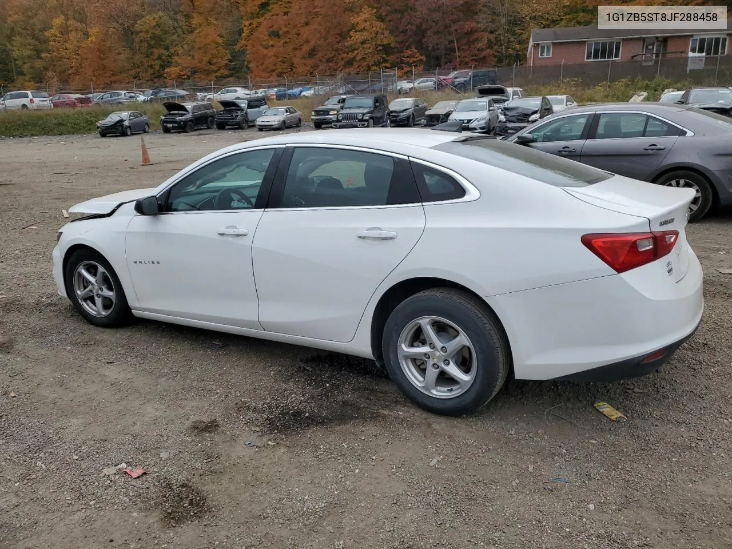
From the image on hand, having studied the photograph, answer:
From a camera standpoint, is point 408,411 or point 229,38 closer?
point 408,411

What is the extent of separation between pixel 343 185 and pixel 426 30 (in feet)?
221

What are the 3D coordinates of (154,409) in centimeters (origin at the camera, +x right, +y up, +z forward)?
(-132, -84, 388)

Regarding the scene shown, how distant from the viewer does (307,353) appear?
4652 mm

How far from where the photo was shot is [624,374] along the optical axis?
3.16 m

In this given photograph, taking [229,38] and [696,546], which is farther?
[229,38]

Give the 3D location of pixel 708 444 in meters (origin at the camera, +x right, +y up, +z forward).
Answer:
(1.79, -0.89, 3.25)

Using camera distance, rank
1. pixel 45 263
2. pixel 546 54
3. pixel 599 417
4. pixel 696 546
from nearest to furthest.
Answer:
pixel 696 546 < pixel 599 417 < pixel 45 263 < pixel 546 54

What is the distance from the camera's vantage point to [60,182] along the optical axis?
15359 mm

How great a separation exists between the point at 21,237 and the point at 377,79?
137ft

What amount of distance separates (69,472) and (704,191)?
7737 mm

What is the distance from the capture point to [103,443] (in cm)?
350

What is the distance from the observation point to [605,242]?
3.05 metres

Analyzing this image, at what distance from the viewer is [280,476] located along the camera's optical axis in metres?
3.15

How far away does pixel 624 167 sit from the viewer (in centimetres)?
838

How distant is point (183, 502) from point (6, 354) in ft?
8.78

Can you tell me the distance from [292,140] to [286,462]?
214cm

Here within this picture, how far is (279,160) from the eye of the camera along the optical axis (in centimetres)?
418

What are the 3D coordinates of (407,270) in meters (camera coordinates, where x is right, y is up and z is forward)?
(0.23, 0.02, 3.50)

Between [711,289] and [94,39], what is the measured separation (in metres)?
81.4

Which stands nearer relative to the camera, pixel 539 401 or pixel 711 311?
pixel 539 401

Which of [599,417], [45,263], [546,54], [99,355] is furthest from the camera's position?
[546,54]

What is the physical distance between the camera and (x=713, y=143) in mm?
7684
